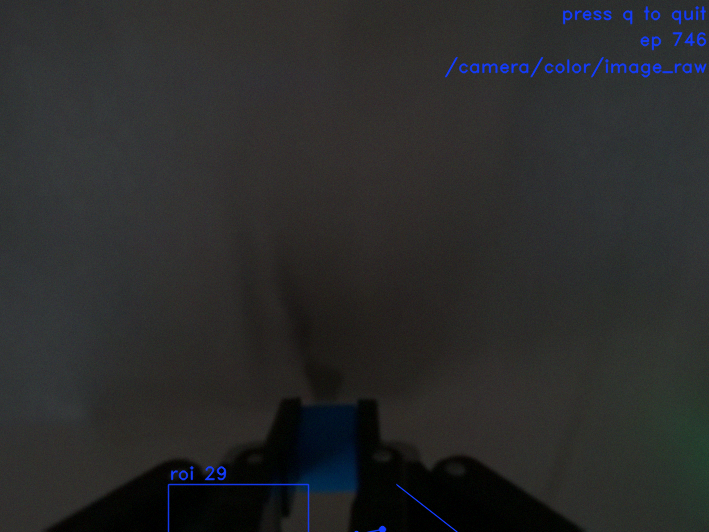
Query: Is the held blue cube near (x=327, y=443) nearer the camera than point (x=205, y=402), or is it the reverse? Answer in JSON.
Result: {"result": "held blue cube near (x=327, y=443)"}
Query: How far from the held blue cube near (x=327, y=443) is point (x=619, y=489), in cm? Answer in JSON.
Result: {"result_cm": 17.0}
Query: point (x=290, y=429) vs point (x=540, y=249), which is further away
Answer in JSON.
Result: {"result": "point (x=540, y=249)"}
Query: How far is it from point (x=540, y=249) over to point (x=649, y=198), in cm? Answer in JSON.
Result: {"result_cm": 3.9}
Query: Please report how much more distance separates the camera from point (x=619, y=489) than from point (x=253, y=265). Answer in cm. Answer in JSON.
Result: {"result_cm": 6.6}
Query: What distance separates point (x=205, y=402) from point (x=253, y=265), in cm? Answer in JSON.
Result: {"result_cm": 6.5}
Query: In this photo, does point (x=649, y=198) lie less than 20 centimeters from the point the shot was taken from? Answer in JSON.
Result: {"result": true}
